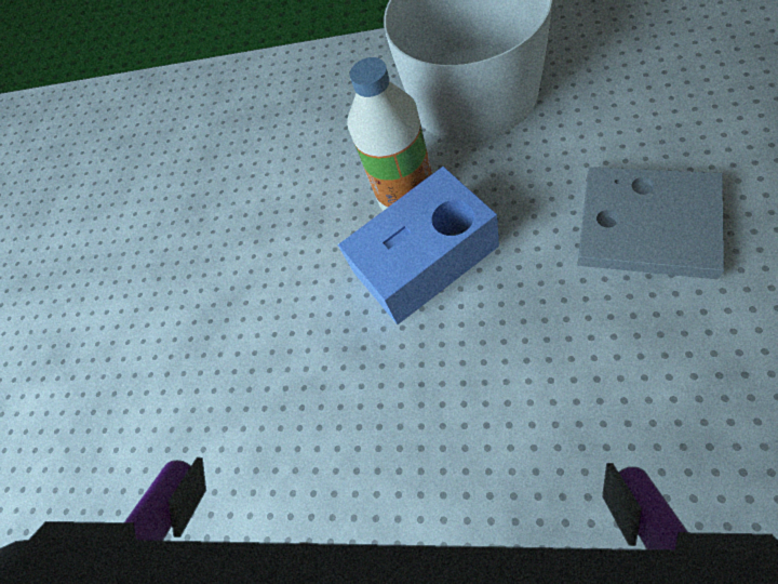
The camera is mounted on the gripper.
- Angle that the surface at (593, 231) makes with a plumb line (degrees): 90
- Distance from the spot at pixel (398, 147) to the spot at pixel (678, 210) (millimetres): 253
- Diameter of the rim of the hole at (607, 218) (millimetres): 19
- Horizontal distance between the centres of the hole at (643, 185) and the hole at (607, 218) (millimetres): 48
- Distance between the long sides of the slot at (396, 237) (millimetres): 10
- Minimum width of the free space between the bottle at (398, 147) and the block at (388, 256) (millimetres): 10
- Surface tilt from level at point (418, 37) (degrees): 85
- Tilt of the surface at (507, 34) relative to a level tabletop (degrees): 84
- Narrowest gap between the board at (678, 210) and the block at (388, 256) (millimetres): 73
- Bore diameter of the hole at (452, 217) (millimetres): 38
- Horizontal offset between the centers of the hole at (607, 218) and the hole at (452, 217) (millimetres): 136
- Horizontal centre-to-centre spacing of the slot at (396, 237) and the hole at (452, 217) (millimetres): 52
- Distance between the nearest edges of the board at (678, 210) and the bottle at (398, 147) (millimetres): 147
